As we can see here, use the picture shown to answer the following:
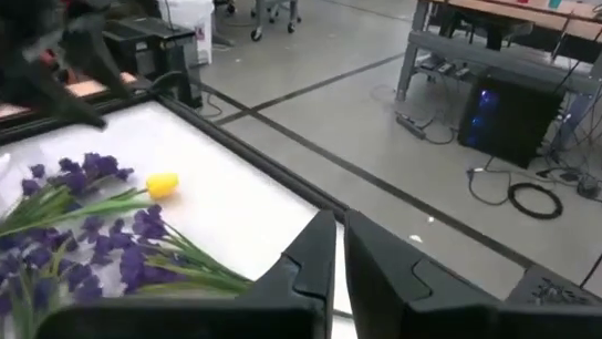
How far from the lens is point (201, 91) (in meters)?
2.67

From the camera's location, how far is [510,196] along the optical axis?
200.9 cm

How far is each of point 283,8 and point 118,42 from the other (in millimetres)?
3081

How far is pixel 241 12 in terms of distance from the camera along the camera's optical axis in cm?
472.8

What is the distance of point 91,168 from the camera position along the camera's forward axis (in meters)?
0.52

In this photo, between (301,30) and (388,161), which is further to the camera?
(301,30)

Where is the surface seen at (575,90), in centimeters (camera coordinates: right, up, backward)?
(169.6, 48.8, -213.5)

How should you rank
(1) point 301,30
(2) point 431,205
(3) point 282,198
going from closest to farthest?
(3) point 282,198, (2) point 431,205, (1) point 301,30

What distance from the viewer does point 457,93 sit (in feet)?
10.23

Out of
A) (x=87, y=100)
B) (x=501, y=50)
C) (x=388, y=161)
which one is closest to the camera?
(x=87, y=100)

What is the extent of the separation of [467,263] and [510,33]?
5.631ft

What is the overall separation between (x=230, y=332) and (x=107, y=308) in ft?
0.04

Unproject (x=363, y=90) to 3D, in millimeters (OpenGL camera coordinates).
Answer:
(535, 676, -3022)

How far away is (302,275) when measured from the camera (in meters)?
0.07

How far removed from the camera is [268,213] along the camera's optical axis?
0.52 m

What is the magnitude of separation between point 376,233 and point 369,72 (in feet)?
11.35

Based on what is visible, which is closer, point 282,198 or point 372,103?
point 282,198

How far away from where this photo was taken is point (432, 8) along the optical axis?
2587 millimetres

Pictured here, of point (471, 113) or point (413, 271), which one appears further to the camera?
point (471, 113)

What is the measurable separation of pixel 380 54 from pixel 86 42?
377.1 centimetres

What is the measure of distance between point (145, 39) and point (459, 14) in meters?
2.19

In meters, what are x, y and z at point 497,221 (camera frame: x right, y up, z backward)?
(1.020, -0.267, -1.829)

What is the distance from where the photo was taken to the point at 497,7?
7.071 ft
